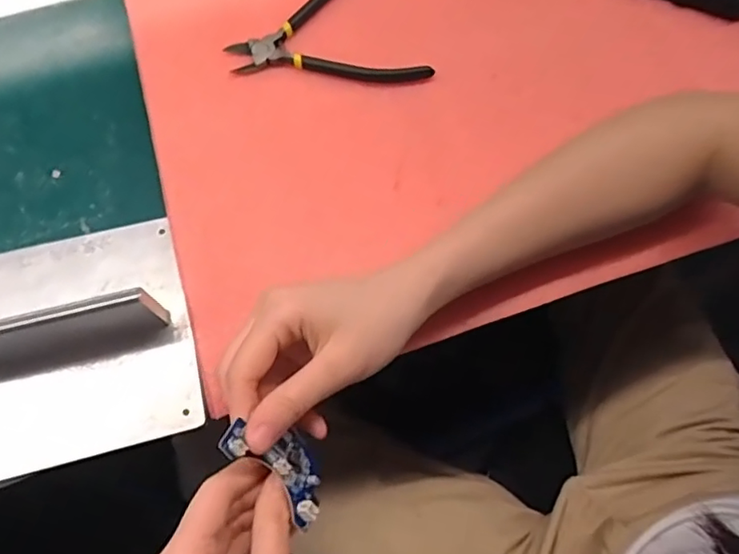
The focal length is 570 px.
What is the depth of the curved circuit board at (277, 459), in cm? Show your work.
Edge pixels: (230, 423), (319, 513)
Actual size ≈ 6.2 cm
Apparent size = √((319 − 230)² + (513 − 423)²) = 127 px
Depth = focal length × actual size ÷ apparent size = 570 × 6.2 ÷ 127 = 27.8 cm
